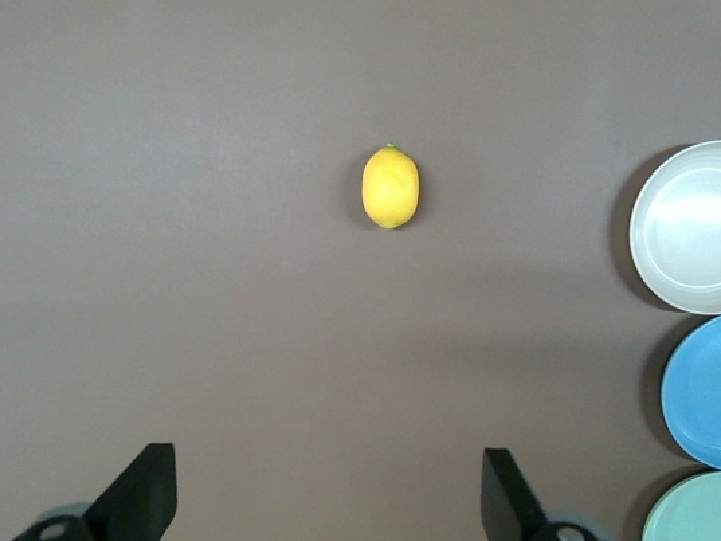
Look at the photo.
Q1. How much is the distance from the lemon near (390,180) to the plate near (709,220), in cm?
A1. approximately 37.6 cm

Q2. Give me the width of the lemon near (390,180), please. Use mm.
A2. approximately 59 mm

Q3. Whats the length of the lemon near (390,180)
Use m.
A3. approximately 0.092 m

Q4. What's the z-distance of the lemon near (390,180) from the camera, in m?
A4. approximately 0.550 m

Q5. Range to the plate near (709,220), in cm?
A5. approximately 59.5 cm

